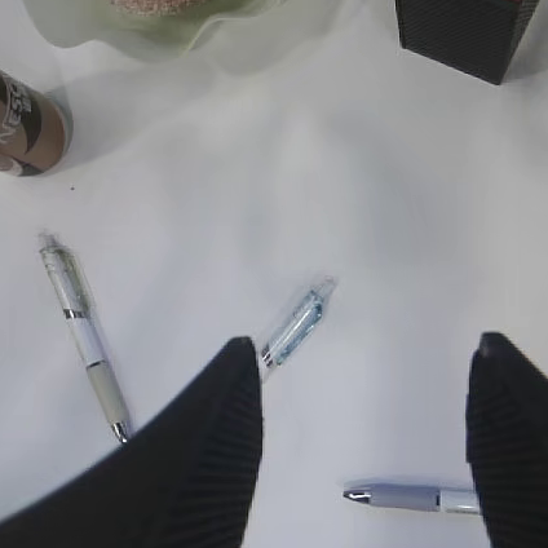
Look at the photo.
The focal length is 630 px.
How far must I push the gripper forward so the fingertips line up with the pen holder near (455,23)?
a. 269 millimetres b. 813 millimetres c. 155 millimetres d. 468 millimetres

a.

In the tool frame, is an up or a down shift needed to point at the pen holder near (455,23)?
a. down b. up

b.

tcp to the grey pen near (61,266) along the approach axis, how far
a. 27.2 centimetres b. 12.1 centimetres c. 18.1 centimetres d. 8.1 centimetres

a.

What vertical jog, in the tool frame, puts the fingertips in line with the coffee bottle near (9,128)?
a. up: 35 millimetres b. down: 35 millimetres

b.

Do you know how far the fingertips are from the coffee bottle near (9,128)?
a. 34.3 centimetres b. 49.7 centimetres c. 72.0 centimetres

a.

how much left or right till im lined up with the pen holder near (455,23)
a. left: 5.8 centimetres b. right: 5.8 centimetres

b.

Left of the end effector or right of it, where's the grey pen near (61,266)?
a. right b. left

b.

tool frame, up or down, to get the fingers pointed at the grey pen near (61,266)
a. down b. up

a.

